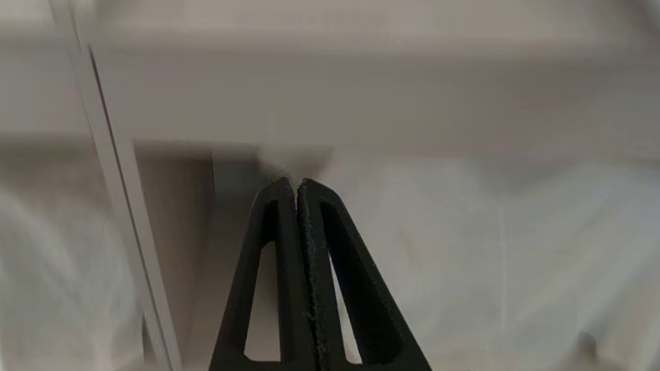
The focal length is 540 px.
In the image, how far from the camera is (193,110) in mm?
412

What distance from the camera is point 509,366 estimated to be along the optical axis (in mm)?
764

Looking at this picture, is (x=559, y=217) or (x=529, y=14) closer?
(x=529, y=14)

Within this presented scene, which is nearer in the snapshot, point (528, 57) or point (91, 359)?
point (528, 57)

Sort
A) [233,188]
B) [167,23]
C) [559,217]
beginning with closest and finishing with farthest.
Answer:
[167,23] < [559,217] < [233,188]

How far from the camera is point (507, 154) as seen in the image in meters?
0.46

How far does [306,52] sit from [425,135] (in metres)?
0.12

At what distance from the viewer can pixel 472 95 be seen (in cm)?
41.2

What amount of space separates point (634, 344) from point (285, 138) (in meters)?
0.61

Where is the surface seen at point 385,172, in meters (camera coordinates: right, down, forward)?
(0.057, -0.015, 0.604)

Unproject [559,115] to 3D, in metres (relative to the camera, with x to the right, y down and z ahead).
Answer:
(0.165, -0.051, 0.431)

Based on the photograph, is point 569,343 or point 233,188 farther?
point 233,188

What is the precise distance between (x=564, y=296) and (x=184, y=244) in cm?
47.9

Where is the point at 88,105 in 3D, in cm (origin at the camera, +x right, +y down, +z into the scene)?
(-19.0, -6.5, 41.3)

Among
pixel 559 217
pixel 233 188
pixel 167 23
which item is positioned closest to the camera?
pixel 167 23

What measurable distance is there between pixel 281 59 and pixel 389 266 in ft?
1.20

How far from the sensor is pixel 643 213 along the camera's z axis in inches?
25.86

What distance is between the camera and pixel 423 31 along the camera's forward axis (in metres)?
0.39

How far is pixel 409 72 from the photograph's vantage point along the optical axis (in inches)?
15.49

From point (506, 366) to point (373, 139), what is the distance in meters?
0.48

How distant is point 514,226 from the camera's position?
658 millimetres

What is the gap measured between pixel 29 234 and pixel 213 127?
15.04 inches

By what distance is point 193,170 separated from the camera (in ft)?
2.40
